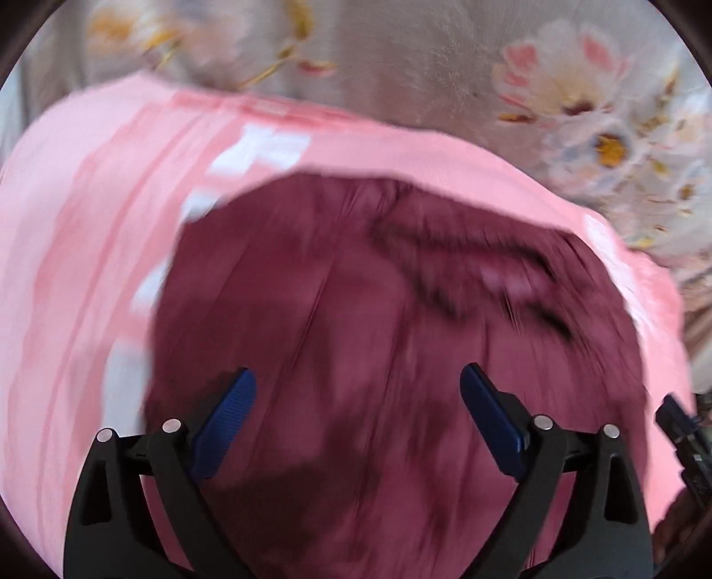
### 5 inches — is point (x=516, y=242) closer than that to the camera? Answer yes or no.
no

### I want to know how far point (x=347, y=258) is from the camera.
7.7 inches

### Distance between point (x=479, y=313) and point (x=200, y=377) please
8.0 inches

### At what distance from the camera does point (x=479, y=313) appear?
8.1 inches

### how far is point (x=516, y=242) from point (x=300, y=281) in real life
8.6 inches

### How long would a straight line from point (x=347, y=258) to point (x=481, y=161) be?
10.3 inches

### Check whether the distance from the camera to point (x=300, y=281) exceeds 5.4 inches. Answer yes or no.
yes

